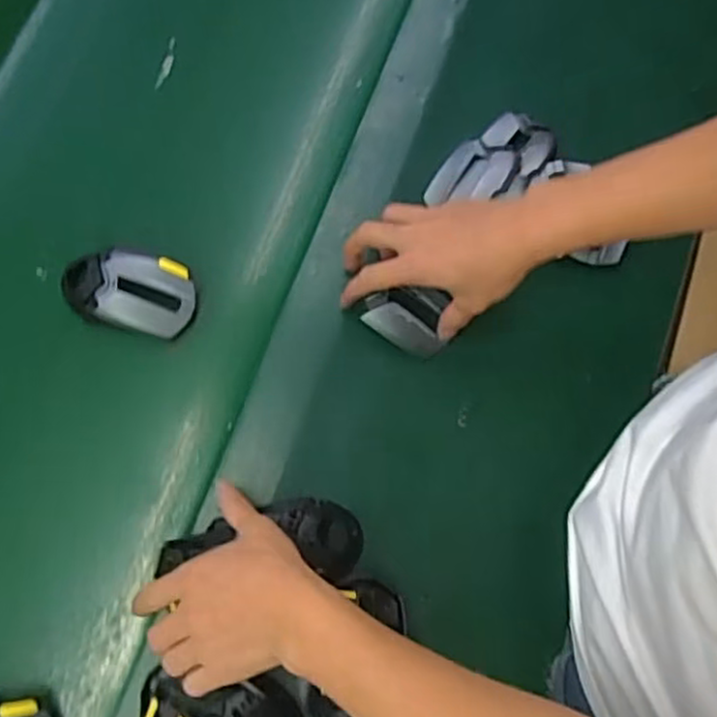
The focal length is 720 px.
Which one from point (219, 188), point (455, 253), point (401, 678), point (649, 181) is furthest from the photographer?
point (219, 188)

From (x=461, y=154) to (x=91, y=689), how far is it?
513 mm

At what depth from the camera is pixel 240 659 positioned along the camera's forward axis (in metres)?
0.44

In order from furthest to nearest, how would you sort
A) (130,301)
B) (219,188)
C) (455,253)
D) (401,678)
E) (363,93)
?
(219,188)
(363,93)
(130,301)
(455,253)
(401,678)

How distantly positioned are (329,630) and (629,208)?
308 millimetres

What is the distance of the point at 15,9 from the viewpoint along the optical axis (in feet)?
2.20

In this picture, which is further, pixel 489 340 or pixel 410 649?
pixel 489 340

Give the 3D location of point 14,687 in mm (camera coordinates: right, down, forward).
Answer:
(-259, 248, 521)

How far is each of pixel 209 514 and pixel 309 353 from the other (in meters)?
0.15

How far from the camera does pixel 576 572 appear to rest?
1.591 feet

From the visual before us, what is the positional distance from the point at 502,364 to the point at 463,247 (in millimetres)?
136

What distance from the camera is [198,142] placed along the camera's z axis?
2.775ft

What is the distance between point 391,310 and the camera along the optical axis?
56.8 centimetres

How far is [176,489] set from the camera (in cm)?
56.2

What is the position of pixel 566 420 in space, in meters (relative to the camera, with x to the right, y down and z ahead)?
(0.165, 0.049, 0.604)

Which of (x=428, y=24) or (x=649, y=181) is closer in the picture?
(x=649, y=181)

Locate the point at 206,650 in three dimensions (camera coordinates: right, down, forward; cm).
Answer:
(-9.6, 18.3, 44.8)

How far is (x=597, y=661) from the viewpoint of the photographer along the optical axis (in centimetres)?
45.5

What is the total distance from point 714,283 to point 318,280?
1.197 ft

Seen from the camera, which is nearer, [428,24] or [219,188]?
[428,24]

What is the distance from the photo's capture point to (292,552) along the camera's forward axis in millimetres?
451

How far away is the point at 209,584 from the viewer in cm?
44.2

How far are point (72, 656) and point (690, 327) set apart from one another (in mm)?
601
